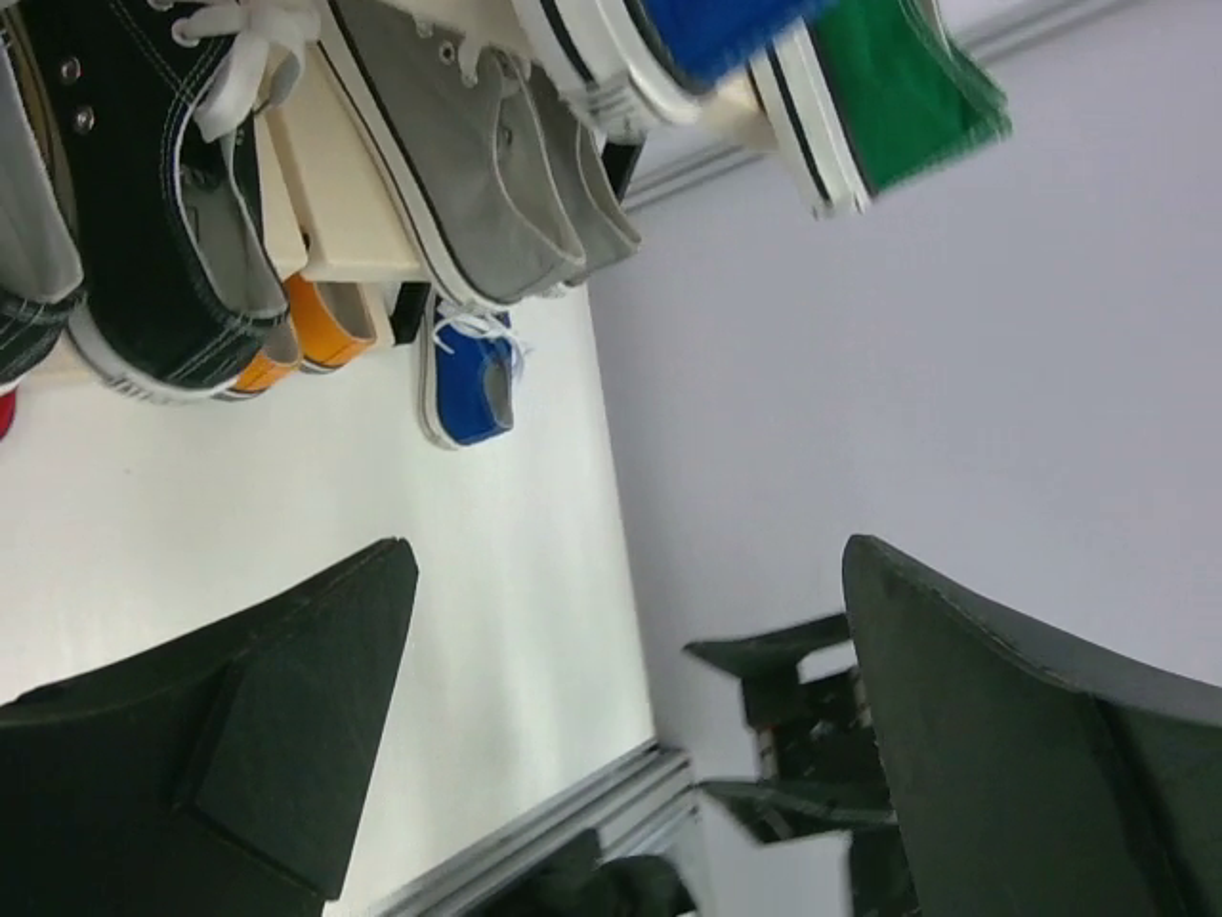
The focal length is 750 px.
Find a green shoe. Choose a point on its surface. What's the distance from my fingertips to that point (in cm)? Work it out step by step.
Where the fingertips would meet: at (625, 555), depth ≈ 14.9 cm
Green shoe: at (867, 90), depth ≈ 27.4 cm
Ahead = object depth − fingertip depth = 27.4 − 14.9 = 12.5 cm
Right of the fingertips ≈ 9.1 cm
Down from the fingertips ≈ -15.6 cm
Distance = √(ahead² + right² + down²) = √(12.5² + 9.1² + (-15.6)²) = 22.0 cm
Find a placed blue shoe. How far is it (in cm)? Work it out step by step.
Location: (472, 352)
Edge pixels: (422, 369), (515, 376)
Apparent size = √((515 − 422)² + (376 − 369)²) = 93 px
True size ≈ 8.6 cm
Depth = focal length × true size ÷ apparent size = 750 × 8.6 ÷ 93 = 69.4 cm
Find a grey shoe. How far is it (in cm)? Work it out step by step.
Location: (443, 109)
Edge pixels: (382, 170), (529, 100)
Apparent size = √((529 − 382)² + (170 − 100)²) = 163 px
True size ≈ 8.4 cm
Depth = focal length × true size ÷ apparent size = 750 × 8.4 ÷ 163 = 38.7 cm
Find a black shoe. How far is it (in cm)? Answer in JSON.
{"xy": [188, 300], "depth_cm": 23.0}
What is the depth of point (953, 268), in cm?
79.4
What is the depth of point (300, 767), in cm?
9.9
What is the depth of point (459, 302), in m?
0.407
